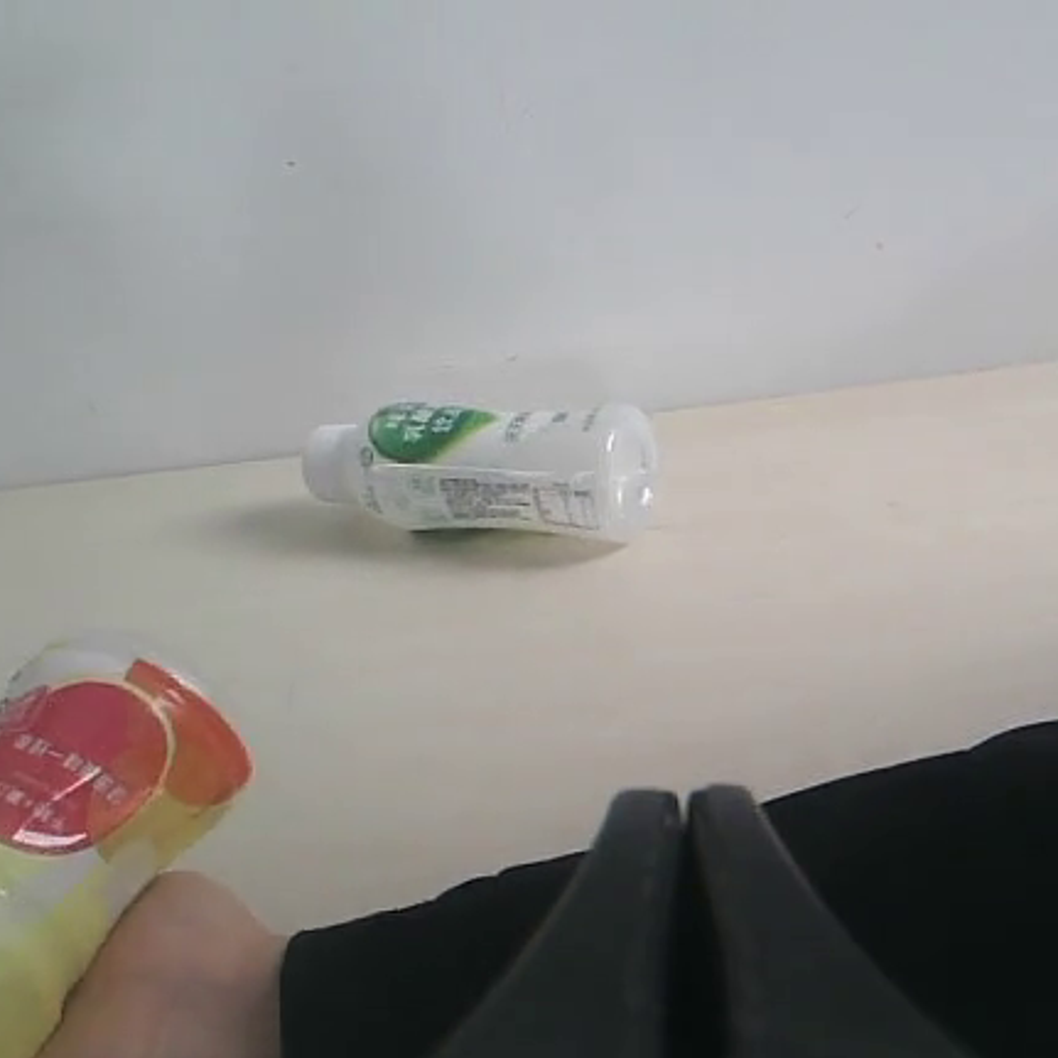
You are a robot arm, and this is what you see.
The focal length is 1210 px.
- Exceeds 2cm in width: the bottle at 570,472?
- yes
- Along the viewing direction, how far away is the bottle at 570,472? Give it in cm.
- I'd estimate 54.4cm.
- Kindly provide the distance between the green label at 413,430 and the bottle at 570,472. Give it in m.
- Close to 0.091m.
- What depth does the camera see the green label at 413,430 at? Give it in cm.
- 58.4cm.
